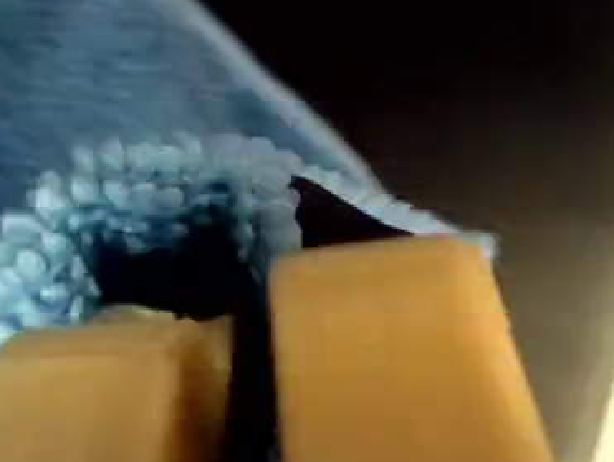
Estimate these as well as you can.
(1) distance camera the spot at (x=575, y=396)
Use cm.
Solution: approximately 48.3cm
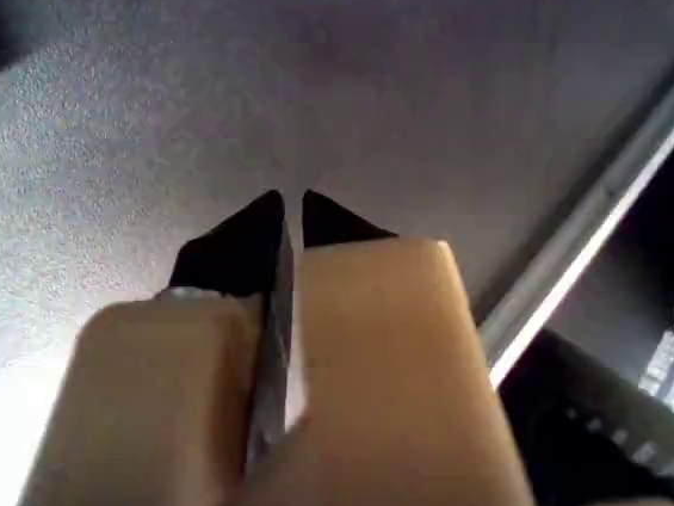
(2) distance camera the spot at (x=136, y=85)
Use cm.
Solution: approximately 19.3cm
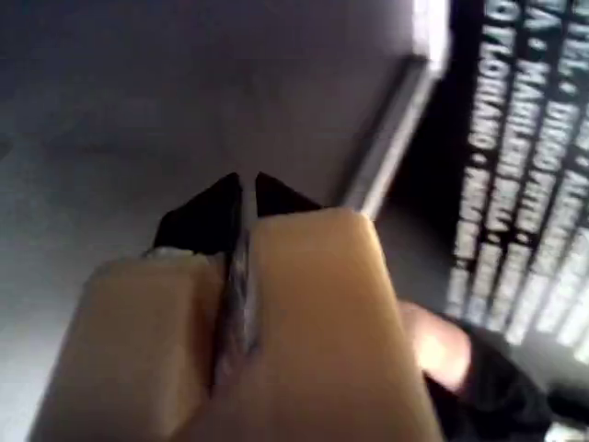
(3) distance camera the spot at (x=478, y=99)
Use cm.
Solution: approximately 61.9cm
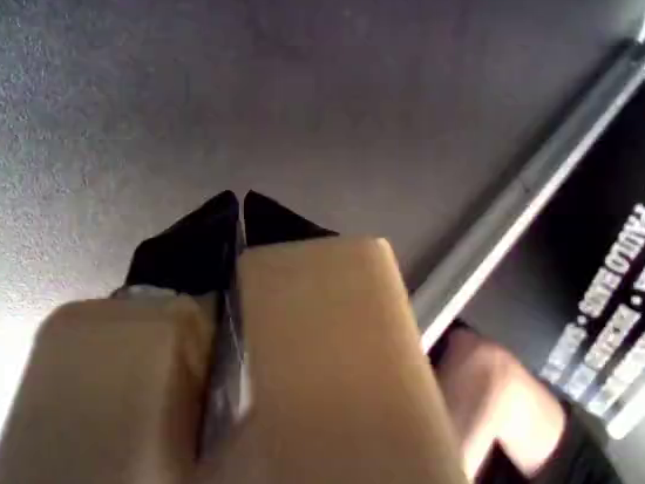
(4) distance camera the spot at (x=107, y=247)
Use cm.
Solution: approximately 23.9cm
